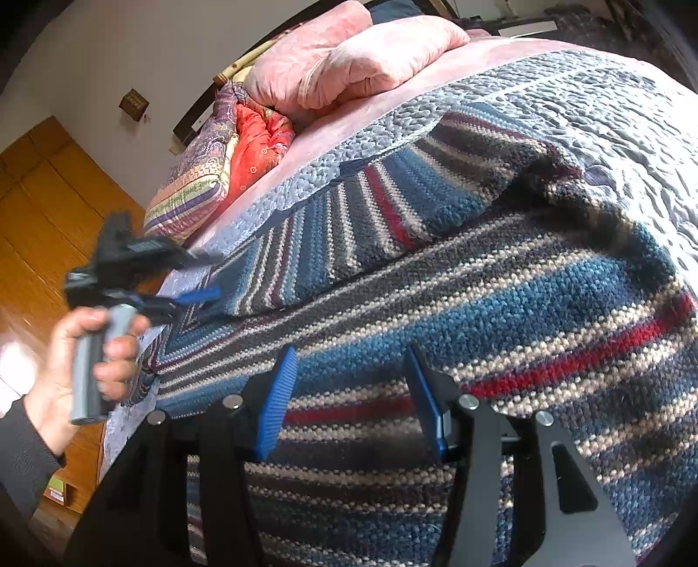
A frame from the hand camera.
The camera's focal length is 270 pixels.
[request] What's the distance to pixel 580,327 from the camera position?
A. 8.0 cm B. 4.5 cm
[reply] A
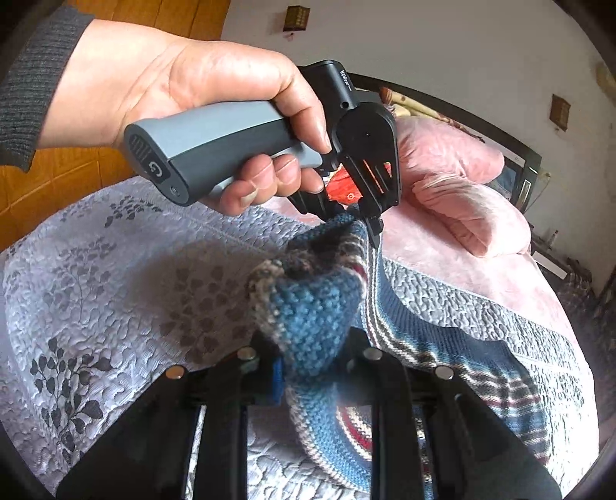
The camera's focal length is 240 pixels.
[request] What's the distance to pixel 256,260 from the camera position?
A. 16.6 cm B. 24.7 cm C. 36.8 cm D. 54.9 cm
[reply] C
